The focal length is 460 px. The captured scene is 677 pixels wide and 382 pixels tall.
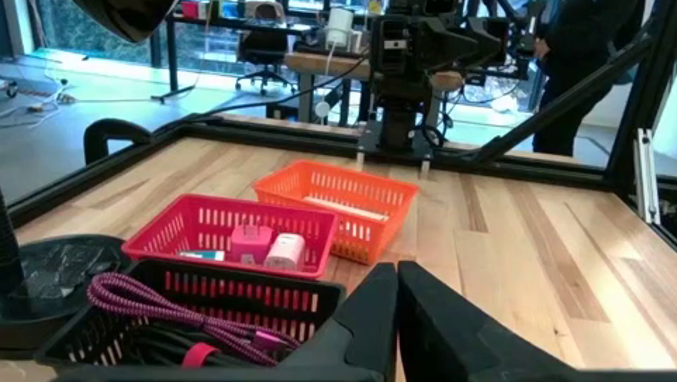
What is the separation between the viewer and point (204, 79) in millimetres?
4447

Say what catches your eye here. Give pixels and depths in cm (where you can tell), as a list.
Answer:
- red bin (237, 233): 41.6 cm
- orange bin (335, 199)
- black bin (232, 288): 33.6 cm

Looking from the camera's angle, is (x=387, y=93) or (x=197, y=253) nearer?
(x=197, y=253)

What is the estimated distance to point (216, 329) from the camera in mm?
307

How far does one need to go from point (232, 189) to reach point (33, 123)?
3.527m

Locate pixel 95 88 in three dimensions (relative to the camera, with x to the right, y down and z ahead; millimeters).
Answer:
(-2214, -934, 4255)

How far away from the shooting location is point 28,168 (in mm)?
2683

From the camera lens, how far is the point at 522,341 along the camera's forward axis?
0.215ft

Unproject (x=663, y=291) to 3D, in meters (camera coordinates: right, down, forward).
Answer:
(0.337, 0.103, 0.450)

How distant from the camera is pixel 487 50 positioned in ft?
1.742

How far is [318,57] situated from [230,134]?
149.3 cm

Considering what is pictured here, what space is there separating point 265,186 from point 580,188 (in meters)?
0.521

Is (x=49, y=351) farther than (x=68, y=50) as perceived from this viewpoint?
No

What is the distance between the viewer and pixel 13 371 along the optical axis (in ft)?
0.989

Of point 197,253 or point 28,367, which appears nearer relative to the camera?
point 28,367

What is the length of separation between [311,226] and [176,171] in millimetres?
300

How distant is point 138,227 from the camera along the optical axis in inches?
19.42

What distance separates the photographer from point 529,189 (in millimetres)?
699
